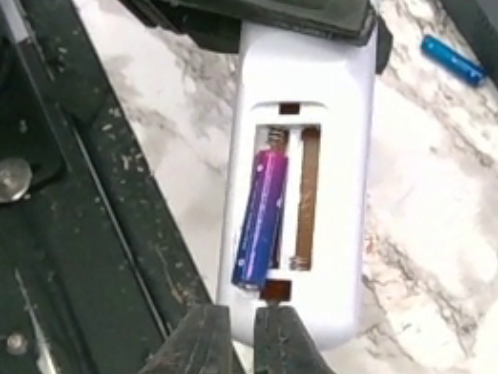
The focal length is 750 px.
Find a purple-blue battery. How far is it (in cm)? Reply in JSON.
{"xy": [262, 220], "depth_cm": 22.4}
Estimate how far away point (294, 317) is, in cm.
13.2
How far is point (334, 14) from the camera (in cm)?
22.1
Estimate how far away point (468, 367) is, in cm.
38.1
